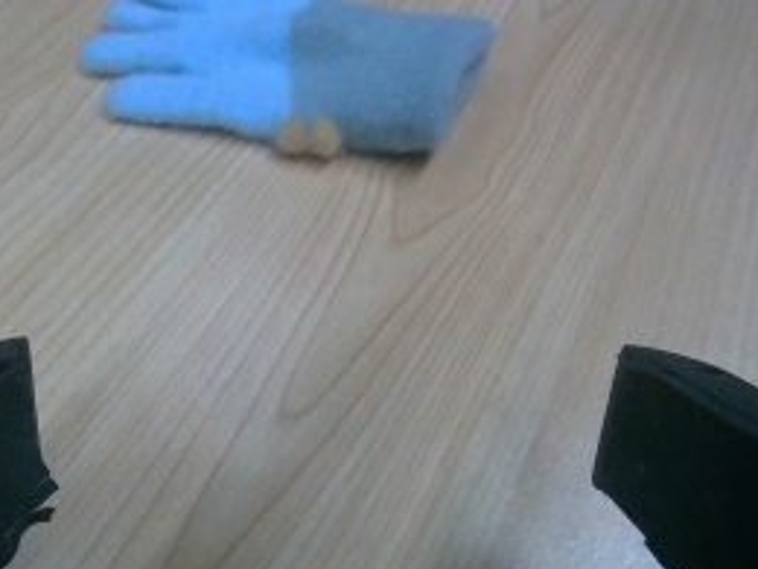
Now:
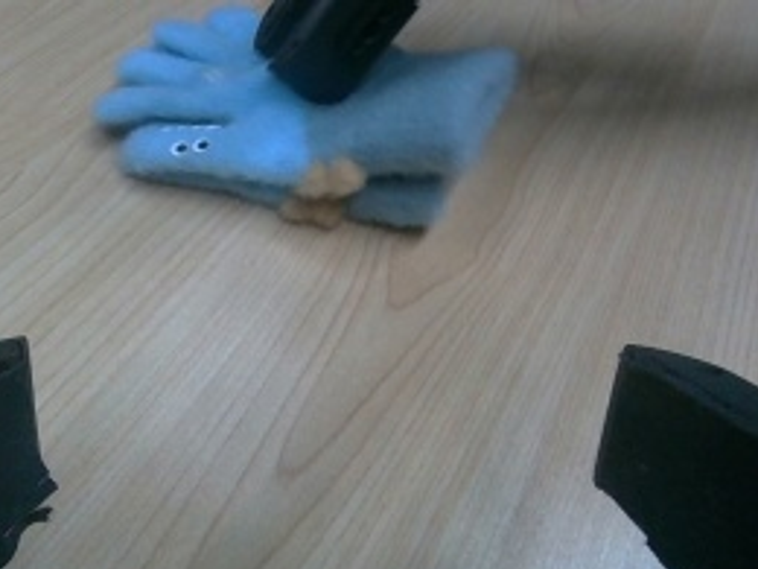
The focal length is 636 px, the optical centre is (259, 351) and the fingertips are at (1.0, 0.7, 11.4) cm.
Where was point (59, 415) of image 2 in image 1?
[52, 367]
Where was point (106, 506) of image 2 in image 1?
[102, 457]
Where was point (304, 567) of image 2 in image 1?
[310, 512]
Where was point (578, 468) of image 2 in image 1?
[597, 402]
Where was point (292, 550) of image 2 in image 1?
[297, 494]
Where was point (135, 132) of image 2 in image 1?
[121, 81]
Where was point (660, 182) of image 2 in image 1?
[683, 100]
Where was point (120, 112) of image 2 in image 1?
[105, 62]
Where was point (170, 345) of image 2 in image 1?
[165, 291]
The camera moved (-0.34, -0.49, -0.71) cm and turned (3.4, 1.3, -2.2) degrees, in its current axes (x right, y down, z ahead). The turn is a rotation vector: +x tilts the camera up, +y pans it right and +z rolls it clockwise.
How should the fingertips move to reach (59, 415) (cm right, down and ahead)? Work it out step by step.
Match in image 1: (52, 367)
Lens distortion: small
Corrected for the turn = (52, 367) rotated by (-3.4, -1.3, 2.2) degrees = (34, 397)
Parallax in x = 34 − 59 = -25 px
Pixels from centre = 34 − 259 = -225 px
Depth = (focal length × move right − pixels from centre × move ahead) ÷ parallax = (636 × (-0.34) − (-225) × (-0.71)) ÷ (-25) = (-216.24 − 159.75) ÷ (-25) = -375.99 ÷ (-25) = 15.0 cm
Right of the camera = (x − centre x) × depth ÷ focal length = (59 − 259) × 15.0 ÷ 636 = -4.7 cm
Down from the camera = (y − centre y) × depth ÷ focal length = (415 − 351) × 15.0 ÷ 636 = 1.5 cm
Offset = (right, down, depth) − fingertips = (-4.7, 1.5, 15.0) − (1.0, 0.7, 11.4) = (-5.7, 0.8, 3.6) cm
Between the fingers? no
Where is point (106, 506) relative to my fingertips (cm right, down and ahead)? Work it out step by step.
Match in image 1: (102, 457)
Lens distortion: small
Corrected for the turn = (102, 457) rotated by (-3.4, -1.3, 2.2) degrees = (80, 490)
Parallax in x = 80 − 106 = -26 px
Pixels from centre = 80 − 259 = -179 px
Depth = (focal length × move right − pixels from centre × move ahead) ÷ parallax = (636 × (-0.34) − (-179) × (-0.71)) ÷ (-26) = (-216.24 − 127.09) ÷ (-26) = -343.33 ÷ (-26) = 13.2 cm
Right of the camera = (x − centre x) × depth ÷ focal length = (106 − 259) × 13.2 ÷ 636 = -3.2 cm
Down from the camera = (y − centre y) × depth ÷ focal length = (506 − 351) × 13.2 ÷ 636 = 3.2 cm
Offset = (right, down, depth) − fingertips = (-3.2, 3.2, 13.2) − (1.0, 0.7, 11.4) = (-4.2, 2.5, 1.8) cm
Between the fingers? no
